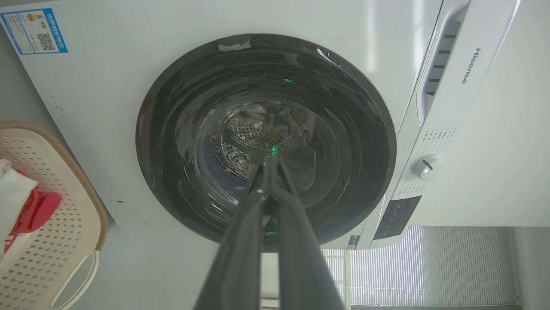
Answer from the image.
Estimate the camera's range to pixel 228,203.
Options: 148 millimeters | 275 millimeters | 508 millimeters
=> 508 millimeters
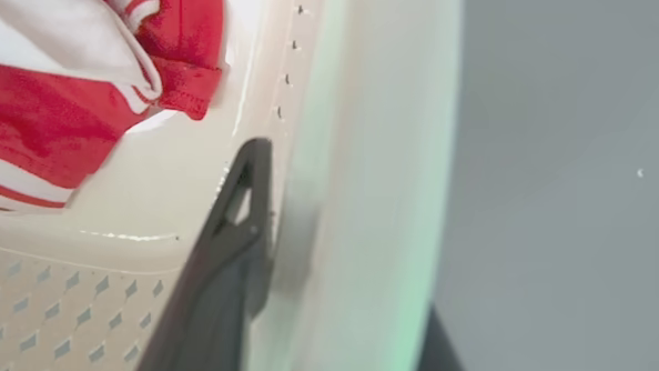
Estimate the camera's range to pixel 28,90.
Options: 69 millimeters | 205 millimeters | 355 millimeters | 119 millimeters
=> 205 millimeters
